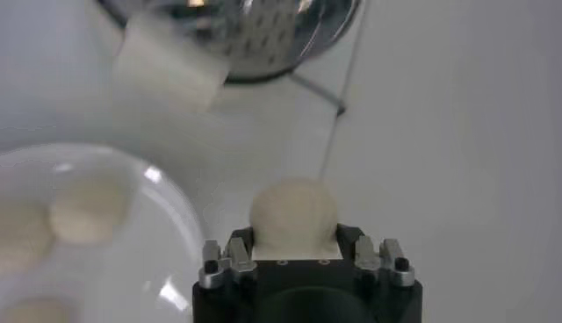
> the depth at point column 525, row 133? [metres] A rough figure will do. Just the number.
0.94
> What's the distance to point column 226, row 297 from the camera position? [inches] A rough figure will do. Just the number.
6
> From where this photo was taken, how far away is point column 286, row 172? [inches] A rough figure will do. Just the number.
20
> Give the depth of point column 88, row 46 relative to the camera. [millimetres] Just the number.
373
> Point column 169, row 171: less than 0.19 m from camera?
no
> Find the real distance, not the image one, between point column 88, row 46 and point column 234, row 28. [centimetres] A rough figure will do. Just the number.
20
